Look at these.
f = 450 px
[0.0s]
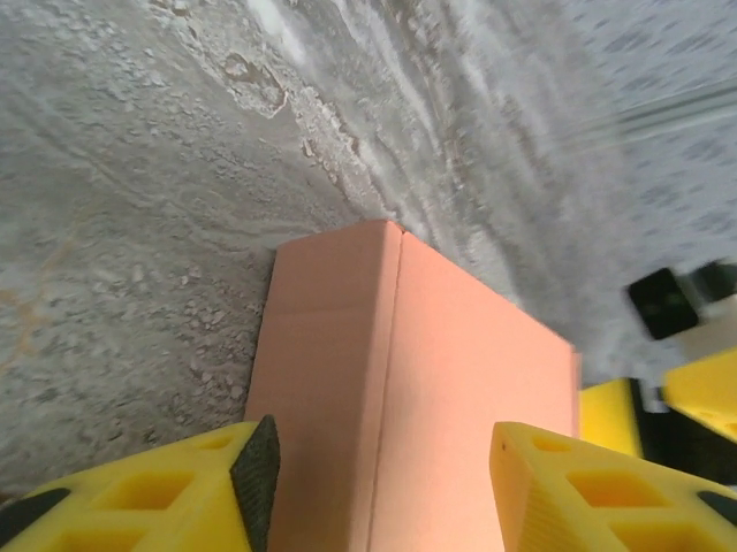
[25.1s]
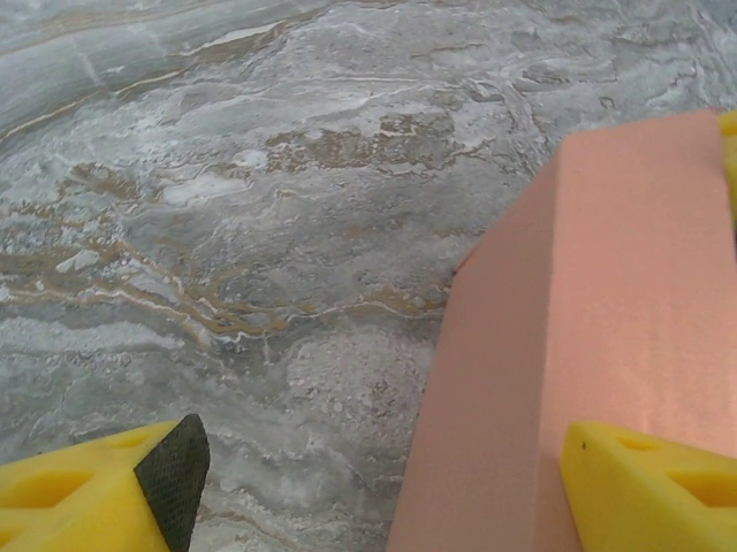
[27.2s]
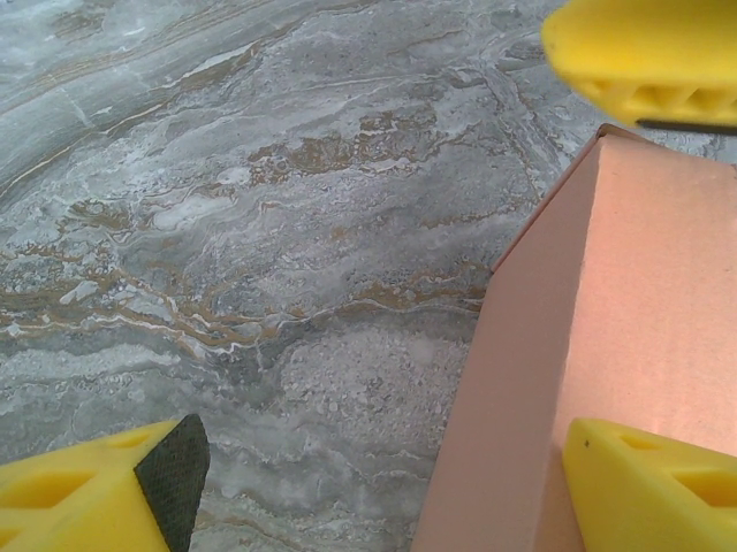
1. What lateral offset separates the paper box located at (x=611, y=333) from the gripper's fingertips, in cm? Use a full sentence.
Measured sideways from the fingers, the position of the paper box located at (x=611, y=333) is 5.6 cm right.
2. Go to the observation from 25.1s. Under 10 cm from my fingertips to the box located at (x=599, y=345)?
Yes
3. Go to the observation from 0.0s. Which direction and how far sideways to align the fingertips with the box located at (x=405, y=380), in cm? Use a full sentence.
Taken left-right from the claw, the box located at (x=405, y=380) is located 0.6 cm right.
